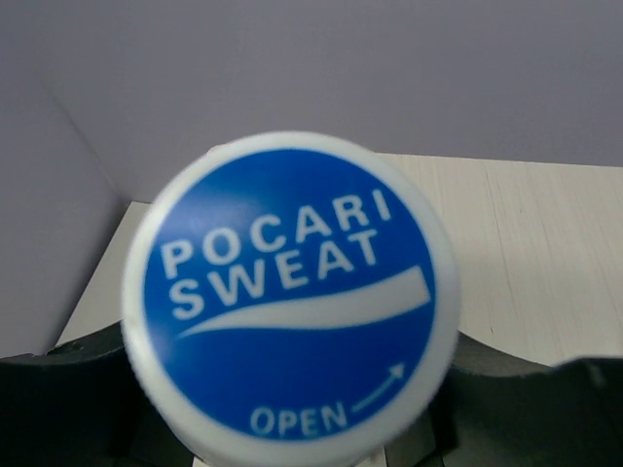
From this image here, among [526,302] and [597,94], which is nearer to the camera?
[526,302]

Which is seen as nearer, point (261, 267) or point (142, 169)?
point (261, 267)

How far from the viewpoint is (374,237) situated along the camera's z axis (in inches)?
2.57

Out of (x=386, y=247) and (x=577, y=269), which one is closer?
(x=386, y=247)

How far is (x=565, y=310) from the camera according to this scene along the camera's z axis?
254 millimetres

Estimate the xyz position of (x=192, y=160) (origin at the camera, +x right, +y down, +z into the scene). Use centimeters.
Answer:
(-18.4, -11.9, 59.4)

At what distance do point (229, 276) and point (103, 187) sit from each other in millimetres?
709

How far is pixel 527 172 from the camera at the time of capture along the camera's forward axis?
315 mm

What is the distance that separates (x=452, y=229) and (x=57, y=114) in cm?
56.4

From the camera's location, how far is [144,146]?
588 mm

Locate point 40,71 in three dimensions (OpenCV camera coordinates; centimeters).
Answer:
(-35.4, -21.6, 49.4)

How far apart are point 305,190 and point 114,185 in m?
0.728

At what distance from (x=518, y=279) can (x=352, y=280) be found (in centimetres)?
24.8

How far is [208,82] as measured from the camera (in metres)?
0.461

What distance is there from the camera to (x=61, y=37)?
444 millimetres

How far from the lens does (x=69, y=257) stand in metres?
0.611

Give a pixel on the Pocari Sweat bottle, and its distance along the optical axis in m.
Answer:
(290,297), 0.060 m

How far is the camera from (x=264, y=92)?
458 mm
